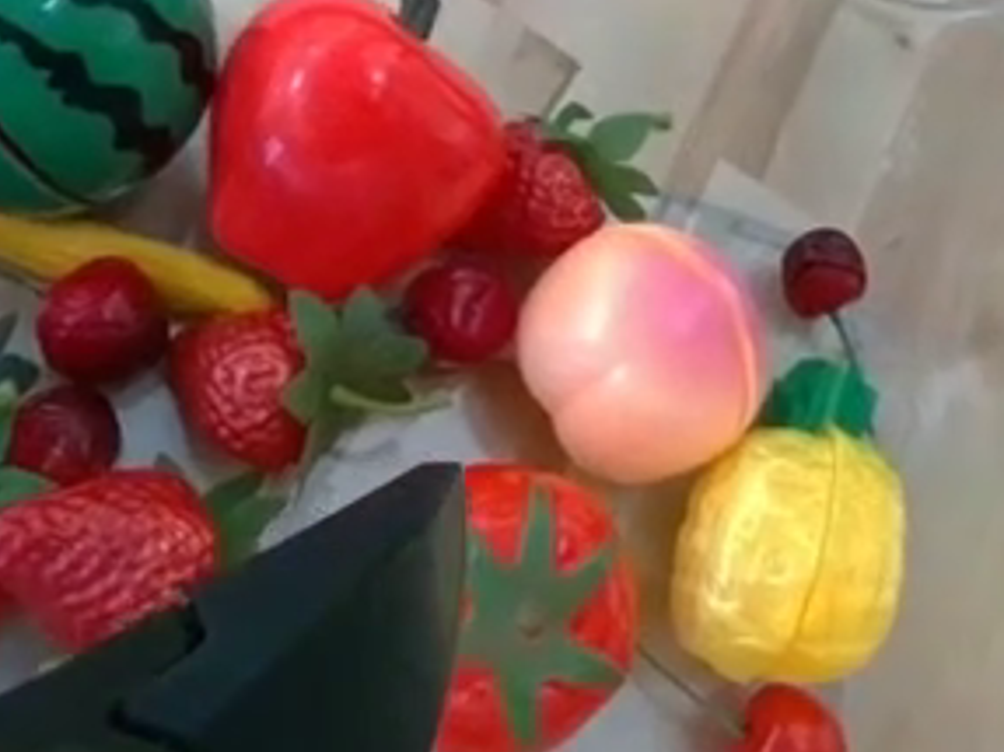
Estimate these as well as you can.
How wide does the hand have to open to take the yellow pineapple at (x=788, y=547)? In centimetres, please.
Approx. 4.7 cm.

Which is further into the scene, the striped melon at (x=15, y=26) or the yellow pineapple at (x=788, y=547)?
The yellow pineapple.

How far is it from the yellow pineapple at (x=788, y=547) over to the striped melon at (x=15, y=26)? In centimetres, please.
Approx. 16.6 cm.

